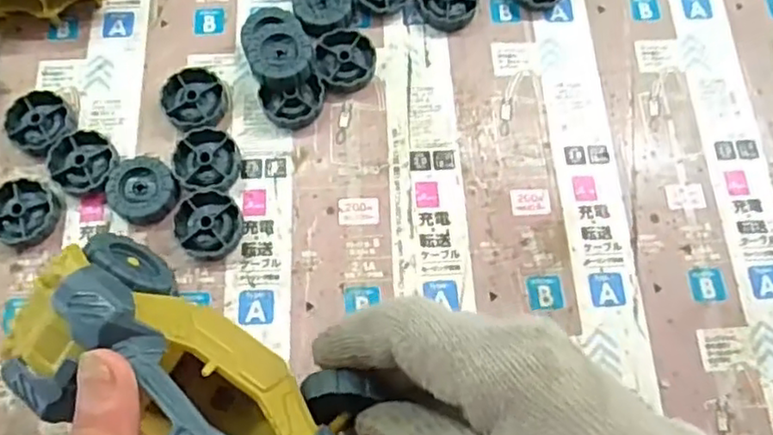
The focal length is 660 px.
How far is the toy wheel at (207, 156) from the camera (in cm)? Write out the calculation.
Opposite edges: (171, 160), (242, 160)
Actual size: about 4.2 cm
Apparent size = 242 - 171 = 71 px
Distance from the camera = focal length * actual size / apparent size = 660 * 4.2 / 71 = 39.0 cm
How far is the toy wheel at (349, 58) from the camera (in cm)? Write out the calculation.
Opposite edges: (345, 29), (345, 94)
Actual size: about 4.1 cm
Apparent size = 94 - 29 = 65 px
Distance from the camera = focal length * actual size / apparent size = 660 * 4.1 / 65 = 41.6 cm
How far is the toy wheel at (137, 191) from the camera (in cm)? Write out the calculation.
Opposite edges: (104, 192), (179, 192)
Actual size: about 4.4 cm
Apparent size = 179 - 104 = 75 px
Distance from the camera = focal length * actual size / apparent size = 660 * 4.4 / 75 = 38.7 cm
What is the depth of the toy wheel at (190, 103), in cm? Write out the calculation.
Opposite edges: (159, 99), (229, 99)
Actual size: about 4.3 cm
Apparent size = 229 - 159 = 70 px
Distance from the camera = focal length * actual size / apparent size = 660 * 4.3 / 70 = 40.5 cm
